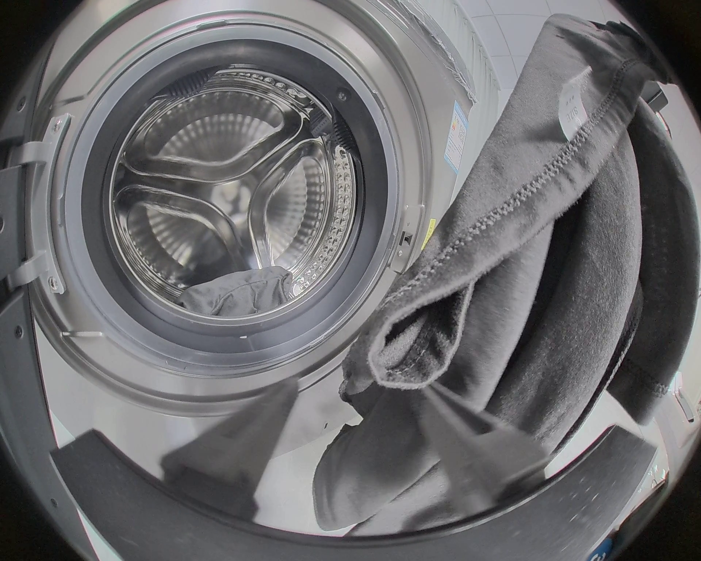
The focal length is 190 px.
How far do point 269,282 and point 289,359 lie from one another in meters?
0.158

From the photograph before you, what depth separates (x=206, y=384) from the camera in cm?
16.1

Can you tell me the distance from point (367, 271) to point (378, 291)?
1.86 inches

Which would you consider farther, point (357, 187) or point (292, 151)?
point (292, 151)

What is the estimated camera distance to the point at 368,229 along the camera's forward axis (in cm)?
25.1

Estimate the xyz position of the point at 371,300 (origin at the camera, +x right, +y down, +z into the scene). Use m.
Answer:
(0.030, 0.030, 0.271)

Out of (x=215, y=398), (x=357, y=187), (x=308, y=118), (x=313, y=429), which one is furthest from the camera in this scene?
(x=308, y=118)

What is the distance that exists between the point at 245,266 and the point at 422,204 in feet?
1.263

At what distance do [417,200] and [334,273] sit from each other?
0.161 m

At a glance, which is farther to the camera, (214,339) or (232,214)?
(232,214)

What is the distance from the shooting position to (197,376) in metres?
0.147

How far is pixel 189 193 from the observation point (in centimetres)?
27.4

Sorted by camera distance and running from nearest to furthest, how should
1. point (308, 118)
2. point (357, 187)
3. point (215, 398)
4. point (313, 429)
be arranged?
point (215, 398) < point (357, 187) < point (313, 429) < point (308, 118)

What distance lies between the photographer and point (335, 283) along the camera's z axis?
27.7cm

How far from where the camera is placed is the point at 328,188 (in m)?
0.458

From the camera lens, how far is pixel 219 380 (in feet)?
0.559

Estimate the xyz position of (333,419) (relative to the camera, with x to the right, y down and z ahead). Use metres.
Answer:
(-0.035, 0.286, 0.334)

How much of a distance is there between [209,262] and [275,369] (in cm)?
30.9

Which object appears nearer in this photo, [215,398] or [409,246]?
[215,398]

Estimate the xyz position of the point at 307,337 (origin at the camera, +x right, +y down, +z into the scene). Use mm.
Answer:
(-51, 69, 220)

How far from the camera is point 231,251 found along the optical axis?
373 millimetres

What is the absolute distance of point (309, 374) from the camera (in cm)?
24.6

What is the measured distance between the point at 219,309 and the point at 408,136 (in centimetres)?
36.9
